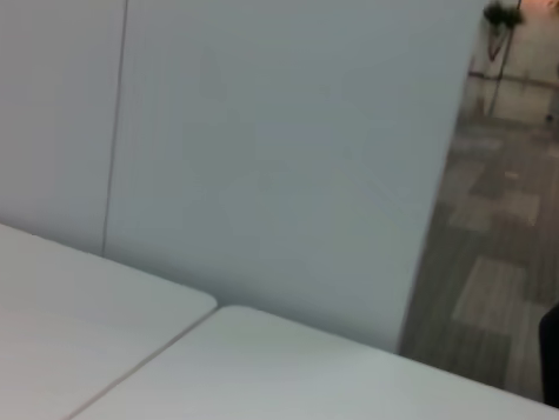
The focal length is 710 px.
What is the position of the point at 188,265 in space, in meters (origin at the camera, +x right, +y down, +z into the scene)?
(-0.113, 0.069, 0.892)

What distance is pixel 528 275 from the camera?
3.147 m

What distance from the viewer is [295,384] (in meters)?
0.697

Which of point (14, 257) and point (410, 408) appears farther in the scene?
point (14, 257)

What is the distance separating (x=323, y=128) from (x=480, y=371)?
5.361 ft

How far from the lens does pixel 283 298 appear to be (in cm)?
85.7

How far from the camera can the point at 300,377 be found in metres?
0.711

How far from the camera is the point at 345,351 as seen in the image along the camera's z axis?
780 mm

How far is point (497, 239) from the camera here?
360.2cm

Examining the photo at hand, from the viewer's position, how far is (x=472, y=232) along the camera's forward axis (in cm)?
364.8

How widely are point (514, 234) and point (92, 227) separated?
314.3 cm

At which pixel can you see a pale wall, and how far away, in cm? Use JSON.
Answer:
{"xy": [271, 111], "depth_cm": 81.2}

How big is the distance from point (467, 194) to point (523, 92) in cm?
276.4

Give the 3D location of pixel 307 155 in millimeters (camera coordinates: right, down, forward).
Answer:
(32, -61, 808)

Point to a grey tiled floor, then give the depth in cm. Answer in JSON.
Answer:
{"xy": [492, 287], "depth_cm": 293.3}

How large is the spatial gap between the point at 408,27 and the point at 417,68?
42mm

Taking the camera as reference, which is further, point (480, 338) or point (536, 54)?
point (536, 54)

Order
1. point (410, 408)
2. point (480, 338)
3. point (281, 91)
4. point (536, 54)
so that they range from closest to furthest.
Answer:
point (410, 408), point (281, 91), point (480, 338), point (536, 54)

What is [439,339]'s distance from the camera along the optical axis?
2384 mm
